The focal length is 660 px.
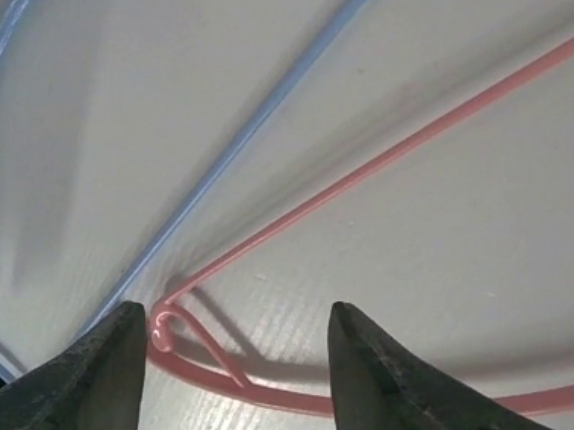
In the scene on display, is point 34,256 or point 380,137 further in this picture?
point 34,256

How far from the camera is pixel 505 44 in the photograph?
20.9 cm

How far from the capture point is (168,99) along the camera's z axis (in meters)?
0.257

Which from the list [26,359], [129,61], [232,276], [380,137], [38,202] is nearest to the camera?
[380,137]

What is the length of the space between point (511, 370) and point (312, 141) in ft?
0.381

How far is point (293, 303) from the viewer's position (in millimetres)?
277

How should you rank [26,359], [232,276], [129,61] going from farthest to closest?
1. [26,359]
2. [232,276]
3. [129,61]

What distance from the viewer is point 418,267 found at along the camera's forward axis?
0.821 ft

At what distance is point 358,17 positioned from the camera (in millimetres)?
220

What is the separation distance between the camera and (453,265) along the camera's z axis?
24.5 centimetres

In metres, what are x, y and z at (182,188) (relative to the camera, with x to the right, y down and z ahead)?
(-0.044, -0.011, 0.273)

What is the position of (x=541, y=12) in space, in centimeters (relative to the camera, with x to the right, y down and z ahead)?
(7.6, -6.0, 20.2)

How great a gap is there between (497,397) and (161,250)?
15.3cm

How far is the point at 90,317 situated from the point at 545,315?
21.1 centimetres

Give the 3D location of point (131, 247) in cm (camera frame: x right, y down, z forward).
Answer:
(-7.2, 1.5, 29.6)

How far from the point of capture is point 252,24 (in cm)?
23.4

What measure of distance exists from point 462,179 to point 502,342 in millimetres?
67

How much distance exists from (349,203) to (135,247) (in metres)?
0.105

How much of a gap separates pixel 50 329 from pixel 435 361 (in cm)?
20.1

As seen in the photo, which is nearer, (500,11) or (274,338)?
(500,11)

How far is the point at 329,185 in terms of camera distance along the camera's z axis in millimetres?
249

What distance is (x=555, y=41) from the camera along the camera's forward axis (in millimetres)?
204

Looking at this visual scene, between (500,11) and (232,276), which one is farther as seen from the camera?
(232,276)
